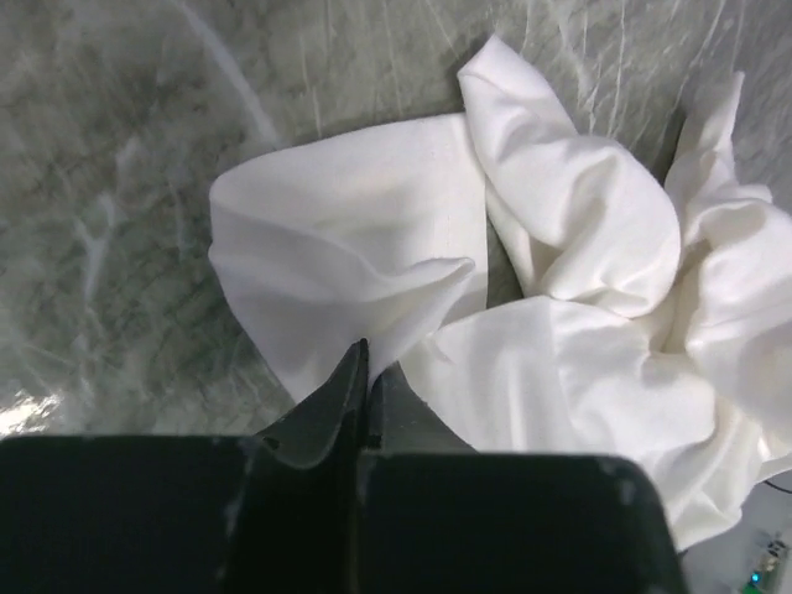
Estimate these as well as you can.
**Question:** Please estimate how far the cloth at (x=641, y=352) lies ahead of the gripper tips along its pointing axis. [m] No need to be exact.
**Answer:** Roughly 0.03 m

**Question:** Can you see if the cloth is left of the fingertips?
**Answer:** No

